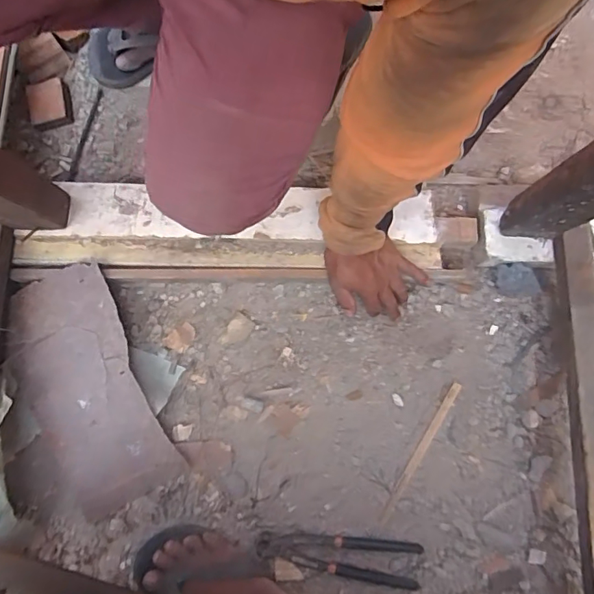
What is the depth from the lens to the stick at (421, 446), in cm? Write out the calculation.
Opposite edges: (458, 383), (379, 525)
Physical span across the view: about 23.1 cm
Span in pixels = sqrt((458 - 379)^2 + (525 - 383)^2) = 162 px
Focal length: about 490 px
Depth = focal length * physical span / span in pixels = 490 * 23.1 / 162 = 69.9 cm
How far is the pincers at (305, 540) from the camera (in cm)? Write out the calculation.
Opposite edges: (260, 533), (421, 554)
Physical span across the view: about 21.9 cm
Span in pixels = sqrt((421 - 260)^2 + (554 - 533)^2) = 162 px
Depth = focal length * physical span / span in pixels = 490 * 21.9 / 162 = 66.2 cm
